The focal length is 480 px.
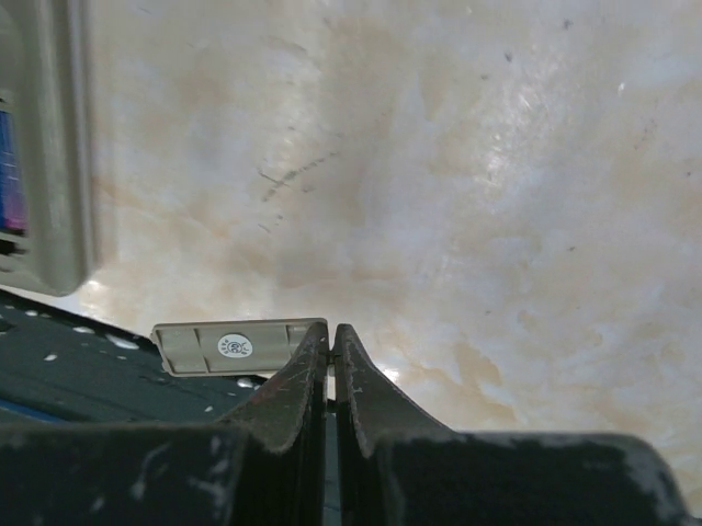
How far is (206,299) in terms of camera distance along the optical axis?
7.83 inches

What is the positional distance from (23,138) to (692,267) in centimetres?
23.7

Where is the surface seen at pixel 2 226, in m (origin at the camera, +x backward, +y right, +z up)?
(-0.168, -0.126, 0.013)

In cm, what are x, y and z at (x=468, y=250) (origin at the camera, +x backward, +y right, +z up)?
(-17.8, 4.4, 0.5)

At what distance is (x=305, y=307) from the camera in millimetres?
197

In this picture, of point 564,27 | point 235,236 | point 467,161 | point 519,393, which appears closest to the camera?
point 564,27

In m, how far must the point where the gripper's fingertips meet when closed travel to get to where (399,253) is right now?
0.05

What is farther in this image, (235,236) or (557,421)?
(557,421)

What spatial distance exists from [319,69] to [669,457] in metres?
0.23

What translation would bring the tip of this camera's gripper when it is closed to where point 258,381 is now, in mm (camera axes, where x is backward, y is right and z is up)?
(-68, -37, -33)

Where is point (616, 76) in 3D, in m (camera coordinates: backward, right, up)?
(-0.147, 0.083, 0.058)

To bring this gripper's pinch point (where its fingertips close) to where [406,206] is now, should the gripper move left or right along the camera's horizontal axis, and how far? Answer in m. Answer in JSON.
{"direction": "right", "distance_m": 0.026}

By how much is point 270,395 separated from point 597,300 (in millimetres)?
146

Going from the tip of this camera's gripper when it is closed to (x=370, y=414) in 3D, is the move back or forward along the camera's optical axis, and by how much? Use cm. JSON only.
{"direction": "back", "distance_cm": 7.0}

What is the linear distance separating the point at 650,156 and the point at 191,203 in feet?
0.53

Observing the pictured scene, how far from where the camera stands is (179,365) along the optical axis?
0.16 m

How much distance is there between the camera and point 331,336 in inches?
7.63

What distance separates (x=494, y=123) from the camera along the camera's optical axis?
0.16 meters

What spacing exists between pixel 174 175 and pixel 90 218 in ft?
0.13

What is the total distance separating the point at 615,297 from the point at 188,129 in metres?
0.17

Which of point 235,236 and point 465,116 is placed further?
point 235,236

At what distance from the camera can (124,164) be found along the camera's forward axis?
0.573 feet

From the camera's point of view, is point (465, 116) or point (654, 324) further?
point (654, 324)

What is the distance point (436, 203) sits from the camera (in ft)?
0.56

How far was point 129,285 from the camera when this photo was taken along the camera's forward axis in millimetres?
199

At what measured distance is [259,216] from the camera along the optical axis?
0.18 meters

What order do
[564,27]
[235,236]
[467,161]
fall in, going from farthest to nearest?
[235,236]
[467,161]
[564,27]
